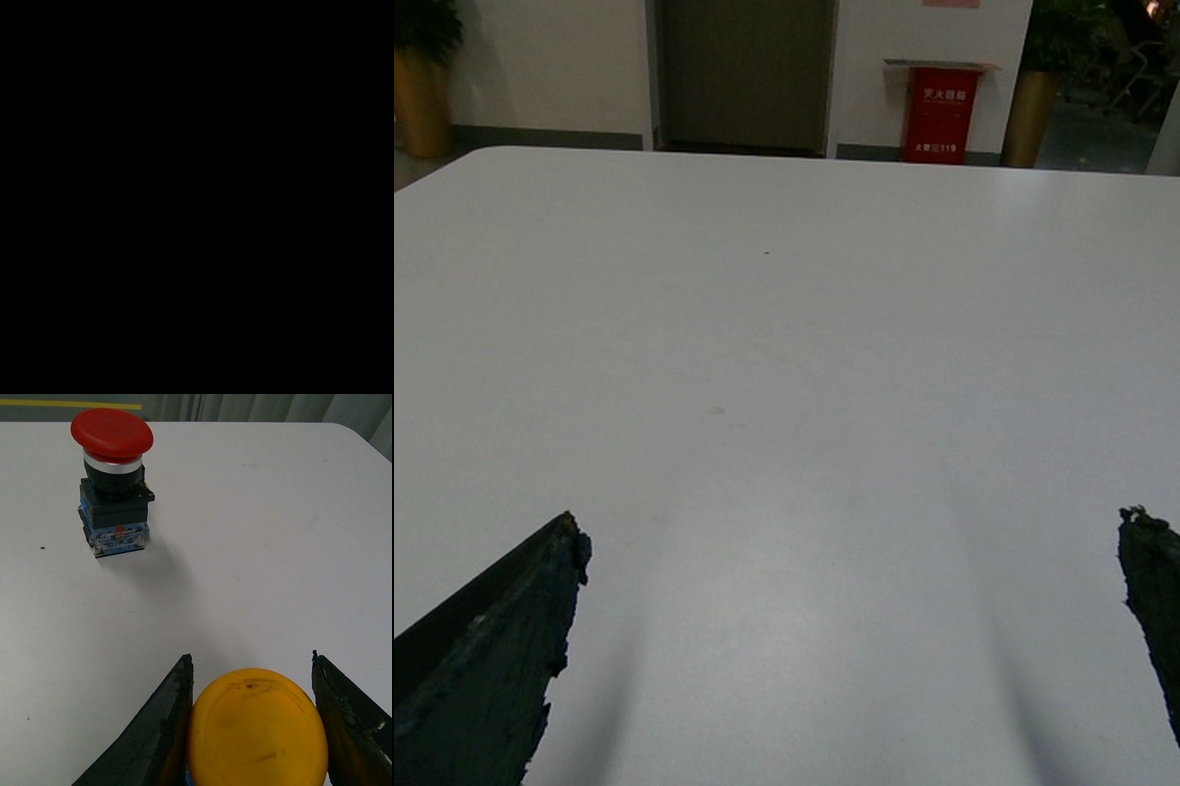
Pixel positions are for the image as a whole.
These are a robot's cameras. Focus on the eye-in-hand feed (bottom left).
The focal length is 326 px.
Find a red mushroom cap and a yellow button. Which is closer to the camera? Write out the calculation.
Red mushroom cap: pixel (112, 433), depth ≈ 15.3 cm
Yellow button: pixel (257, 732), depth ≈ 7.7 cm
Depths: 7.7 < 15.3
Closer to the camera: yellow button
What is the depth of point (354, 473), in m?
0.362
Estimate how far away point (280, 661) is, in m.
0.191
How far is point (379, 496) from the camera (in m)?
0.348
